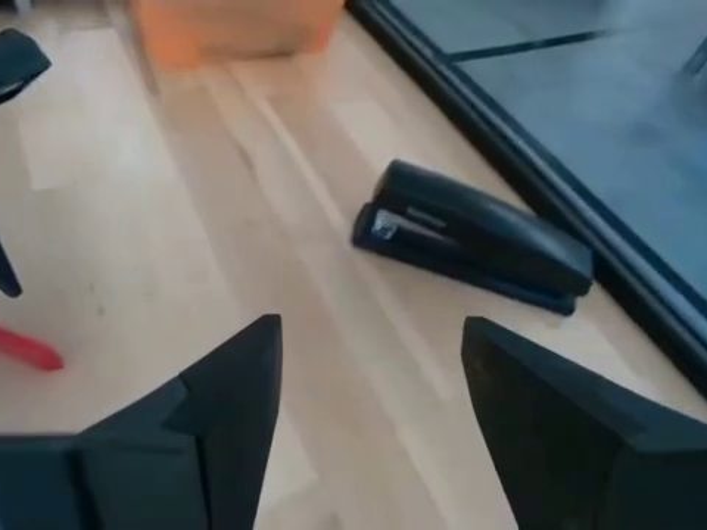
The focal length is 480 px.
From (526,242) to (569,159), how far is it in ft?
6.153

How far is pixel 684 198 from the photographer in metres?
1.943

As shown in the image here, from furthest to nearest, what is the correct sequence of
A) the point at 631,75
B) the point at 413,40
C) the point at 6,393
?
the point at 631,75, the point at 413,40, the point at 6,393

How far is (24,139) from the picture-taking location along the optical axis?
1.061 ft

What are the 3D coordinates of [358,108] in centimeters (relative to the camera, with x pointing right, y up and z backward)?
(0.4, 13.8, -42.0)

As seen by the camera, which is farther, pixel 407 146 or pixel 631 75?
pixel 631 75

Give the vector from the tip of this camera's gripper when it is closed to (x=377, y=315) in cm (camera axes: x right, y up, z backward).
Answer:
(1.0, -1.3, -18.8)

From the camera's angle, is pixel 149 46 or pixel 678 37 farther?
pixel 678 37

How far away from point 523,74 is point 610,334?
7.507ft

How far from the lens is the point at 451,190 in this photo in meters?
0.297

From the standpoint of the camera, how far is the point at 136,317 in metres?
0.264

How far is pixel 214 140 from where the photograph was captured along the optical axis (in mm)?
361

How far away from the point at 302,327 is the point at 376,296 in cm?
5.3

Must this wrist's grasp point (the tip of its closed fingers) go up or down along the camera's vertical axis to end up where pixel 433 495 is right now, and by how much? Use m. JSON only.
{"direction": "down", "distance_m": 0.098}

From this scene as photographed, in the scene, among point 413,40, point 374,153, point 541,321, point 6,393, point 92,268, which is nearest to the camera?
point 6,393

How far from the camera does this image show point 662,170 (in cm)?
203.9

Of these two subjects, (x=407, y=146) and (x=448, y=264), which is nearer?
(x=448, y=264)

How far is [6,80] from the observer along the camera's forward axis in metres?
0.210

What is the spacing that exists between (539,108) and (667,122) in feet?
2.143

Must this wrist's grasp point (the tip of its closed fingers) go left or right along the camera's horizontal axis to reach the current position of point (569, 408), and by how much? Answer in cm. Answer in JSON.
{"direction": "right", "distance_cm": 2.6}

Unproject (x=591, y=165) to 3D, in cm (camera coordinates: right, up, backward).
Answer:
(95.3, 40.0, -196.1)

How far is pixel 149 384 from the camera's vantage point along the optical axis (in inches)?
9.59

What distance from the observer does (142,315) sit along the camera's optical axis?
0.868 ft

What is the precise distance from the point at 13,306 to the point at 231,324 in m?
0.119

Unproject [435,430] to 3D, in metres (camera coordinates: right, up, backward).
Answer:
(0.044, -0.090, -0.262)

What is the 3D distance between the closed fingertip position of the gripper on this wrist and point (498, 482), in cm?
18.5

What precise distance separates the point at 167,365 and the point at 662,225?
2005 millimetres
